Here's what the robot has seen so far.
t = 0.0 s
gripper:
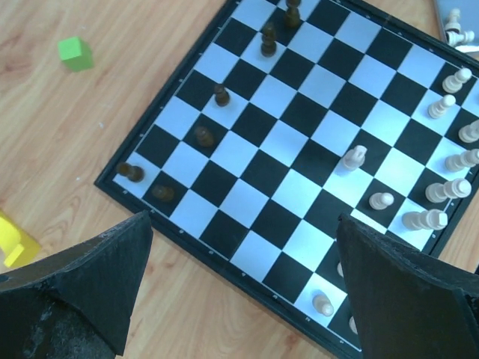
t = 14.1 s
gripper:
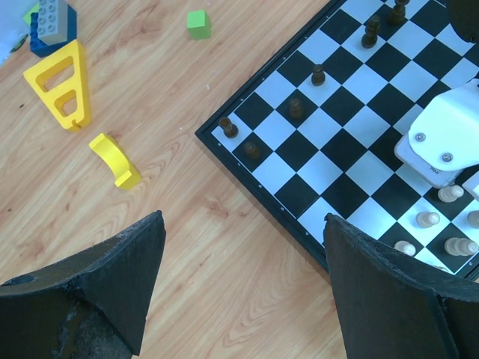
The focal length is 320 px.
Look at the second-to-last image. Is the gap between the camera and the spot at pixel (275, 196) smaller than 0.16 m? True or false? false
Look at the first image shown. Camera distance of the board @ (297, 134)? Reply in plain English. Somewhere near 0.320 m.
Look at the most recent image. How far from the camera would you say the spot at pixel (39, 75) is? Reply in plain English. Depth: 0.475 m.
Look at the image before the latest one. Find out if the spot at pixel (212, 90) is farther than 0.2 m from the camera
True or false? true
